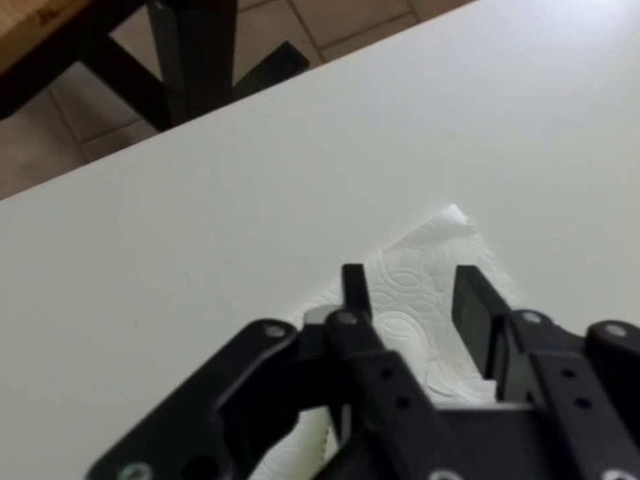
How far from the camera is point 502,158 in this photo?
0.447 metres

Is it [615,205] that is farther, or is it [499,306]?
[615,205]

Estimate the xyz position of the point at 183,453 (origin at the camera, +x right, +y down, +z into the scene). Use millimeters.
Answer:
(-23, 36, 83)

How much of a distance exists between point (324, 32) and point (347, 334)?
50.00 inches

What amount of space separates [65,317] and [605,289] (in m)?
0.453

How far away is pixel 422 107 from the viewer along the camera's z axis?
1.440ft

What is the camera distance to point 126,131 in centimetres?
110.6

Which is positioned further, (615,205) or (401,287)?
(615,205)

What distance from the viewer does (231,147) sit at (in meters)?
0.396

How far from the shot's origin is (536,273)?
0.434m

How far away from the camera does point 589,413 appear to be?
8.5 centimetres

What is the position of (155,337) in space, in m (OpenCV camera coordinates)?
(-0.121, 0.071, 0.359)

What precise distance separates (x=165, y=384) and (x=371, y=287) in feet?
0.567

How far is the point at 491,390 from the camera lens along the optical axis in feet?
1.279

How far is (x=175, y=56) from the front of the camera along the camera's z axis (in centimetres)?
60.7

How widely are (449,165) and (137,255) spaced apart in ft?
0.890

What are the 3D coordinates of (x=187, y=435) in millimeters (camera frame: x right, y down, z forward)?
(-23, 35, 86)

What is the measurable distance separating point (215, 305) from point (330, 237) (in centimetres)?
10.5

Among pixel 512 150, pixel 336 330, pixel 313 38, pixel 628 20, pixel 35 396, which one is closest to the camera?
pixel 336 330

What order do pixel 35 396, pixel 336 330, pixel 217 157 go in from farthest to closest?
pixel 217 157
pixel 35 396
pixel 336 330

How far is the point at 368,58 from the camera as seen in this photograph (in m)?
0.437

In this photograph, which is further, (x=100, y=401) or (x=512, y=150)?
(x=512, y=150)

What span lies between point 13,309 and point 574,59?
0.539 meters
